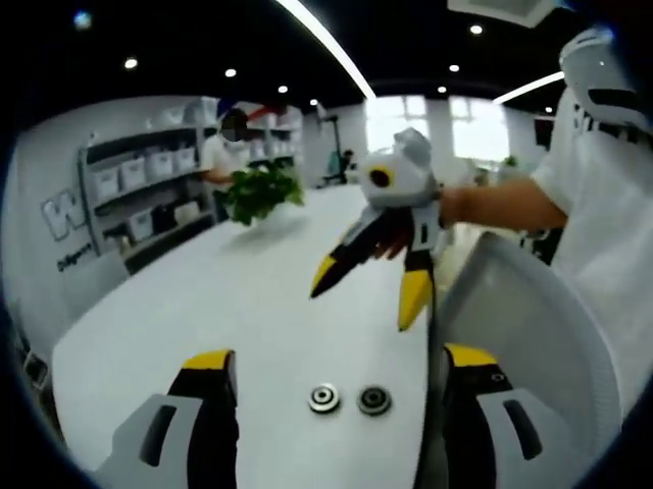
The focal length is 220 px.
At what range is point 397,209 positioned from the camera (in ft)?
0.765

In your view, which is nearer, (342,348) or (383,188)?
(383,188)

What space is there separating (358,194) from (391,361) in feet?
4.450

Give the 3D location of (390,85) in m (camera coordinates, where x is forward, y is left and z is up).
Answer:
(3.797, -1.293, 3.834)

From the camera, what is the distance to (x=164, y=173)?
1583 millimetres

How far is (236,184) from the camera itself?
2.642 ft

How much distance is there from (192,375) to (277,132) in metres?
4.231

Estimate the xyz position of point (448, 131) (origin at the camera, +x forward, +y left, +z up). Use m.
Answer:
(3.785, -2.527, 2.641)

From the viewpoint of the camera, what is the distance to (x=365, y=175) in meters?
0.217

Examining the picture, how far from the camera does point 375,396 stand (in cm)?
22.6

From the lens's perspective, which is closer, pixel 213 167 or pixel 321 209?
pixel 321 209

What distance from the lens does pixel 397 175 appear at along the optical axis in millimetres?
198

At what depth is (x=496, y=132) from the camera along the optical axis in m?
3.289

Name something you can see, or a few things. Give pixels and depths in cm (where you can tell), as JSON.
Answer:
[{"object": "white mesh chair", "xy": [531, 326]}, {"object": "wheels", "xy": [324, 398], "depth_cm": 22.9}]

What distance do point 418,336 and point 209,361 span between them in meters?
0.329

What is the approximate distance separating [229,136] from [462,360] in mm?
1816

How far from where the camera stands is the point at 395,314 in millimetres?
388

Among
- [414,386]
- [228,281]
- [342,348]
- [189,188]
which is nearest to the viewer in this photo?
[414,386]
